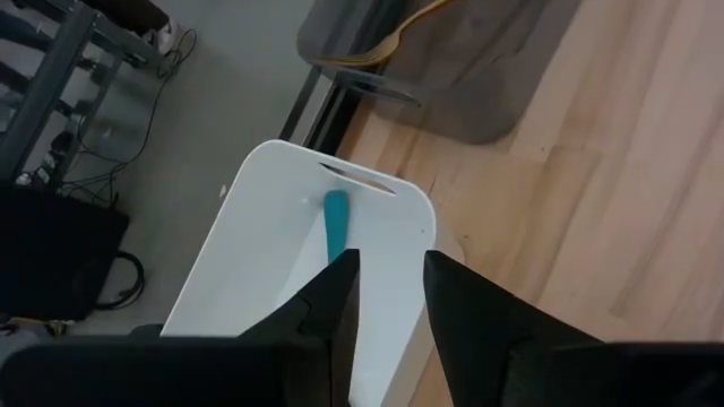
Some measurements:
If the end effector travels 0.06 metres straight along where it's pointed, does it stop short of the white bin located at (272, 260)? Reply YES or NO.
YES
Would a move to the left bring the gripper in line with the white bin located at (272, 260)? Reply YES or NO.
YES
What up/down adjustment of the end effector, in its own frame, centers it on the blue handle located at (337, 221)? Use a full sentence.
In the gripper frame, the vertical correction needed to align with the blue handle located at (337, 221) is 4.7 centimetres down.
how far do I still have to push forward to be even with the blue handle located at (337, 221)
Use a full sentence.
The forward distance from the fingertips along the approach axis to the blue handle located at (337, 221) is 15.5 centimetres.
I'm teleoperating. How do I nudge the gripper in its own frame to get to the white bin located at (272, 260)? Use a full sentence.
Measured from the fingertips in the gripper frame, the white bin located at (272, 260) lies 7.8 centimetres left, 7.2 centimetres down and 14.0 centimetres forward.
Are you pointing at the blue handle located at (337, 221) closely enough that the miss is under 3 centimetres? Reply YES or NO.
NO
